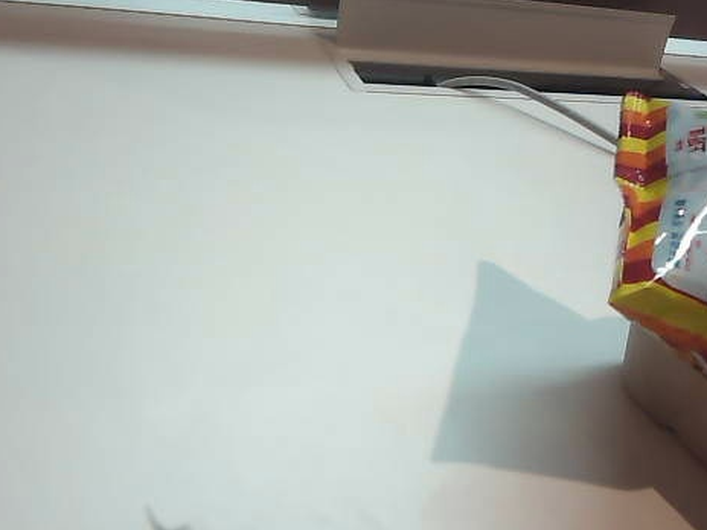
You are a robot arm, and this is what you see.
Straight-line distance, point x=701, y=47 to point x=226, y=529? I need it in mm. 824 mm.
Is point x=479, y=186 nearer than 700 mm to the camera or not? Yep.
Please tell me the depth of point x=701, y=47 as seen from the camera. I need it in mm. 830 mm.
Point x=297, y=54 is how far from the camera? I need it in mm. 626 mm.
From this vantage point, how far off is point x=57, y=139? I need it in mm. 425 mm.
